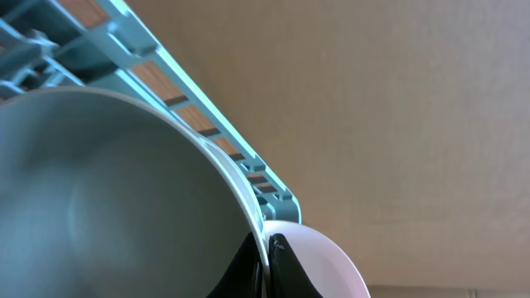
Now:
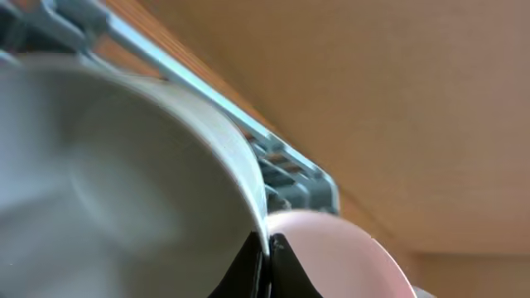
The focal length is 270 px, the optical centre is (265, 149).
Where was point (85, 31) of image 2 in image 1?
[135, 52]
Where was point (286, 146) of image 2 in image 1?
[267, 167]
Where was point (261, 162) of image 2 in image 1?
hidden
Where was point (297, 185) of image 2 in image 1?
[268, 204]
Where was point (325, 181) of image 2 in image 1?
[293, 203]
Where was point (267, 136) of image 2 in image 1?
[254, 156]
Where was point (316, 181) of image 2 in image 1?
[284, 202]
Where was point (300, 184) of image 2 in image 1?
[270, 204]
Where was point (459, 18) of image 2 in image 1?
[402, 85]
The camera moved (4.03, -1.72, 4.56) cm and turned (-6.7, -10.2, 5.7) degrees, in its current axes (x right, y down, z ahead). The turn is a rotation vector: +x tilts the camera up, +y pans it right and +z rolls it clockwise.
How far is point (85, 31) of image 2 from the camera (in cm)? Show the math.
Match in image 1: (135, 52)
Lens distortion: small
Corrected for the turn = (135, 52) rotated by (6.7, 10.2, -5.7) degrees = (176, 34)
Shift in x = 176 − 85 = 91 px
Pixels from centre = 176 − 265 = -89 px
Depth = (focal length × move right − pixels from centre × move ahead) ÷ shift = (270 × 4.03 − (-89) × 4.56) ÷ 91 = (1088.1 − (-405.84)) ÷ 91 = 1493.94 ÷ 91 = 16.4 cm
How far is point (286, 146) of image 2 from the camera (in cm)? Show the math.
Match in image 1: (267, 167)
Lens distortion: small
Corrected for the turn = (267, 167) rotated by (6.7, 10.2, -5.7) degrees = (316, 133)
Shift in x = 316 − 286 = 30 px
Pixels from centre = 316 − 265 = 51 px
Depth = (focal length × move right − pixels from centre × move ahead) ÷ shift = (270 × 4.03 − 51 × 4.56) ÷ 30 = (1088.1 − 232.56) ÷ 30 = 855.54 ÷ 30 = 28.5 cm
